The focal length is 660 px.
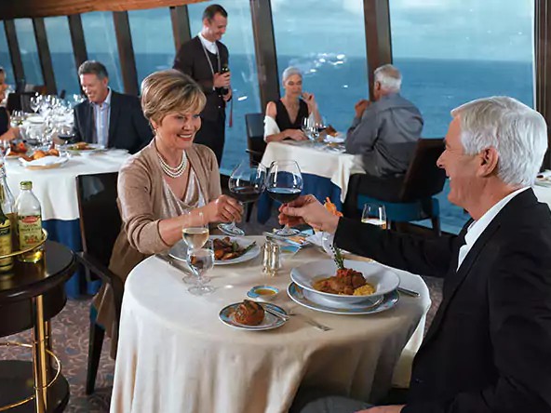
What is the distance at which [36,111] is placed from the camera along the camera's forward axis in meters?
6.72

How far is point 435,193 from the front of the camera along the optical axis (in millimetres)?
4898

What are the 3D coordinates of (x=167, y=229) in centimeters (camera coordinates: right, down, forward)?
(-40, 8, 242)

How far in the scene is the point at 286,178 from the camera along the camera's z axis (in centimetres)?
220

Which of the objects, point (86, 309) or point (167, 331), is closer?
point (167, 331)

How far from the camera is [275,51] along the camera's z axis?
7880mm

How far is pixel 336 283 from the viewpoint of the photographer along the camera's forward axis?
1953 millimetres

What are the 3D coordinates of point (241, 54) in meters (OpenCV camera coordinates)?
(-0.44, -1.98, 8.52)

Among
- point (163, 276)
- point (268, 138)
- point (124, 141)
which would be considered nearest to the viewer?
point (163, 276)

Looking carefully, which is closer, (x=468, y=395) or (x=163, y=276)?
(x=468, y=395)

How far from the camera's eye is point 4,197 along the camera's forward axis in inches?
89.6

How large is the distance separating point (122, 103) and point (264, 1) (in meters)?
3.47

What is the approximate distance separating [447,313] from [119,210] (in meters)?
1.66

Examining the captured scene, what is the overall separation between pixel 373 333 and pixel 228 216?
773 mm

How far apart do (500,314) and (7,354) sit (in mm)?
2746

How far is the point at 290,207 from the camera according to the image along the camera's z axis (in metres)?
2.26

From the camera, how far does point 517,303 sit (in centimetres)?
142

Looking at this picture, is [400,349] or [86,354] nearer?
[400,349]

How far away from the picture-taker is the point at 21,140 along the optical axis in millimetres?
4721

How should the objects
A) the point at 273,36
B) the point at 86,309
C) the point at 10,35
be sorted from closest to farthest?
1. the point at 86,309
2. the point at 273,36
3. the point at 10,35

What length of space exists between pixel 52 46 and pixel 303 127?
926 centimetres

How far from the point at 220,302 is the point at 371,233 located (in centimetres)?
56

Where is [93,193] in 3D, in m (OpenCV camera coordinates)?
(-0.82, -0.06, 2.95)
